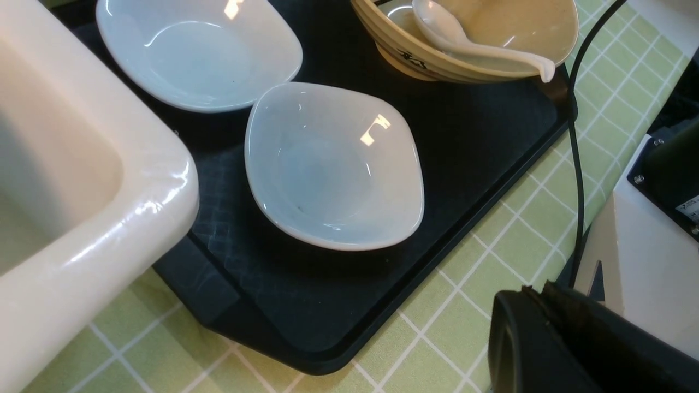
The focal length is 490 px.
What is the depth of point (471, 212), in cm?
38.7
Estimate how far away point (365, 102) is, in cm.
36.4
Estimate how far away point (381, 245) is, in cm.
31.1
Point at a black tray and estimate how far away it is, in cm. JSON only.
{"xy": [299, 299], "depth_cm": 30.8}
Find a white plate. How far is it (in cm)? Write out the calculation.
Position in the image: (333, 162)
Endpoints: (244, 157), (421, 177)
Size in pixels = √((421 - 244)² + (177 - 157)²) = 178 px
True size ≈ 12.4 cm
Depth = focal length · true size / size in pixels = 490 · 12.4 / 178 = 34.1 cm
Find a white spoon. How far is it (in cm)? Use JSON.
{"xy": [438, 23], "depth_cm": 44.1}
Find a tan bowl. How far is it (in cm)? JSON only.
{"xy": [530, 26], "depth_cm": 44.1}
